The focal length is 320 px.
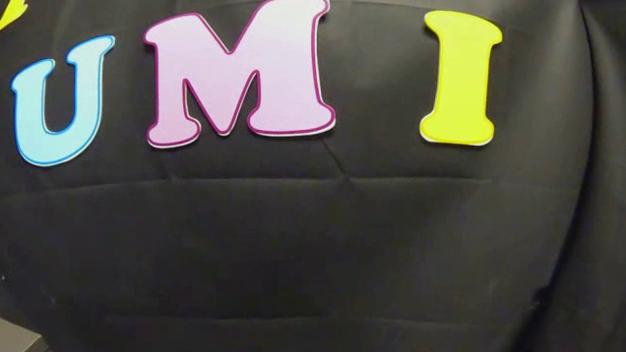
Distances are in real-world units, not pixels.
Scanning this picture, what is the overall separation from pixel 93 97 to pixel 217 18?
30.7cm

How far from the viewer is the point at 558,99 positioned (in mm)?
517

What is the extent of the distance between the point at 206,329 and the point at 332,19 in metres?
0.765

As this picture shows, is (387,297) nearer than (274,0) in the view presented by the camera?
No

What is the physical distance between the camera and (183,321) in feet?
2.004

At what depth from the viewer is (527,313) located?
23.56 inches

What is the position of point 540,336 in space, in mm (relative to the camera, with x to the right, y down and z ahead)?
(578, 432, 563)

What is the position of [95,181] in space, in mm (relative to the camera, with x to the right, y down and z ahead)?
(-453, -13, 569)

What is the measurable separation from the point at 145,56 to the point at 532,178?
2.668 ft

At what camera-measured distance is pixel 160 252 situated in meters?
0.590

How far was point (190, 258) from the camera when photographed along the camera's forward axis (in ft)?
1.938

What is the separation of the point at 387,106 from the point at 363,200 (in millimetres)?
195

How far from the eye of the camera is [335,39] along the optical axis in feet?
1.717

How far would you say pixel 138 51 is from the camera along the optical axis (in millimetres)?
533

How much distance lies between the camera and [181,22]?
523 mm

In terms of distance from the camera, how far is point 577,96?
0.510m

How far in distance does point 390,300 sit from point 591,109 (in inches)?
26.81

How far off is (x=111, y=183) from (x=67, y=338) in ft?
1.979

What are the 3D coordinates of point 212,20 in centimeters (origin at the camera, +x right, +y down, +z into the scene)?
(-18.9, -34.8, 52.3)
